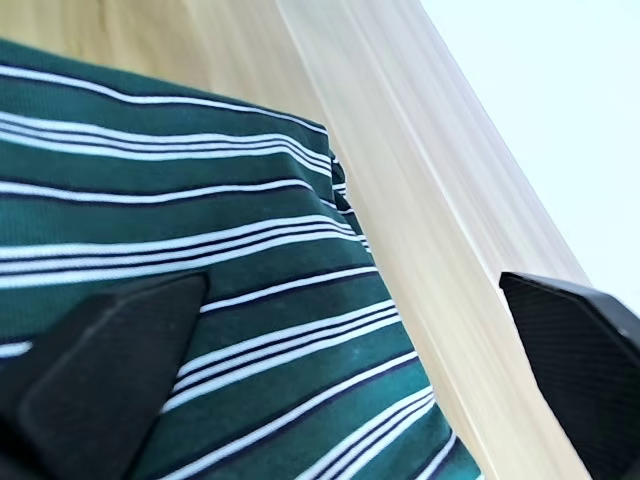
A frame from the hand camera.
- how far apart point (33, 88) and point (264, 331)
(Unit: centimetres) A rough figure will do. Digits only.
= 10
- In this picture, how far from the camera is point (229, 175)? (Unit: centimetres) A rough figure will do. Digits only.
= 13
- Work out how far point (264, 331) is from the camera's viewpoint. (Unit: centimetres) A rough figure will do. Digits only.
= 9
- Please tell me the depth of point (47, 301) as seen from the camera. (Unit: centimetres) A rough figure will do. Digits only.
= 7
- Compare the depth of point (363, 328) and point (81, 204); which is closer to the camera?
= point (81, 204)
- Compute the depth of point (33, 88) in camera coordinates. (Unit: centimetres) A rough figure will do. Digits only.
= 9
